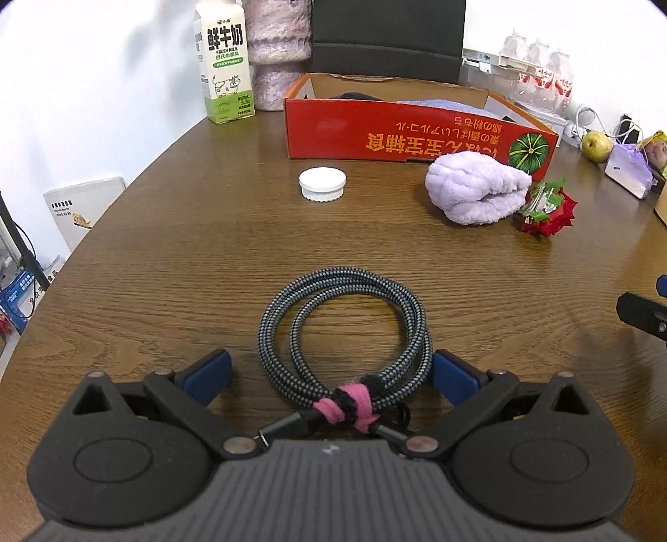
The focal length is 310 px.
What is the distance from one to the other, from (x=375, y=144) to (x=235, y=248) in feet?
0.626

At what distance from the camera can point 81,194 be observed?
705 millimetres

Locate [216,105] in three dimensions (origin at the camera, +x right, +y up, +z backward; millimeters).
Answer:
(-187, 281, -428)

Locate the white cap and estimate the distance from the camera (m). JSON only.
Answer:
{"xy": [322, 184], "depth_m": 0.255}

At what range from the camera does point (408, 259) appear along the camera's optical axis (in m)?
0.211

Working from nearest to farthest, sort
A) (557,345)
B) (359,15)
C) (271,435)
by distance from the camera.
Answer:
(271,435) < (557,345) < (359,15)

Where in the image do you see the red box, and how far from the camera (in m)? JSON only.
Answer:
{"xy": [417, 134], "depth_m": 0.297}

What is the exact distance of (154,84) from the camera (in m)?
0.521

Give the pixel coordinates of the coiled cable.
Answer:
(344, 329)

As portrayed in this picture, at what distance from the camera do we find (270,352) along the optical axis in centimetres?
14.6

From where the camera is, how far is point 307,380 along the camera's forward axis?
0.459ft

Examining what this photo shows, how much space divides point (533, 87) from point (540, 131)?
33.7 centimetres

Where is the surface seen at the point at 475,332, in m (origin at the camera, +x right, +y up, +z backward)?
(0.084, -0.032, -0.167)

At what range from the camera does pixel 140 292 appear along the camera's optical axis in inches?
7.43

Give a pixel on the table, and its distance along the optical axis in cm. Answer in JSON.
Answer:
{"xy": [167, 271], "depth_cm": 20.4}

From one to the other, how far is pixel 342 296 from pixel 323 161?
19.3 centimetres

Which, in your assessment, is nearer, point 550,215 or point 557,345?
point 557,345

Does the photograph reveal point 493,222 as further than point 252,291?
Yes

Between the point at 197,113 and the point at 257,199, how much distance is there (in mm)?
497

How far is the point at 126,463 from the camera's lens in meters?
0.044

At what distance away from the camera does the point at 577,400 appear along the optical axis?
0.067 m
